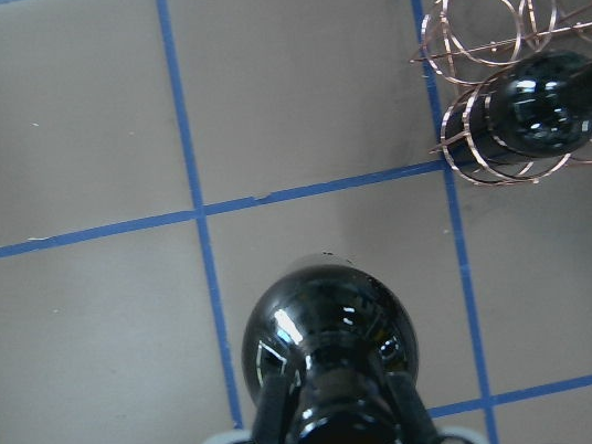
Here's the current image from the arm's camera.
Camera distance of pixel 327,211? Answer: 49.7 cm.
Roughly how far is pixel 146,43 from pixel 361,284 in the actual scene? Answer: 38.1 cm.
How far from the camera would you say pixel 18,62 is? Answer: 48.8 cm.
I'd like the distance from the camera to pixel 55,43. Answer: 48.8 cm.
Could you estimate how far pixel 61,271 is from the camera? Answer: 49.6 cm.
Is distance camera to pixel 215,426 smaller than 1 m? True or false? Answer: True.
